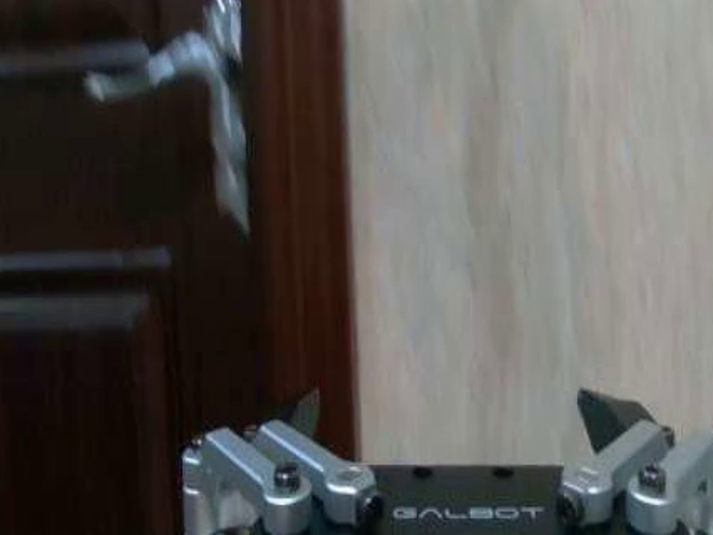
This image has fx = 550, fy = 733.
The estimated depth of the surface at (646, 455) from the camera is 13.8 cm.
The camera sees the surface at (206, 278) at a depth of 50.9 cm.
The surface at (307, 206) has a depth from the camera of 35.9 cm.
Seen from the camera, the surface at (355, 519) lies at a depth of 12.5 cm.
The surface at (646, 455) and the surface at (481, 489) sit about 4.7 cm from each other.
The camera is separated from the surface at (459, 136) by 35.7 cm.
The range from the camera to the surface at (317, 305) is 36.3 cm.
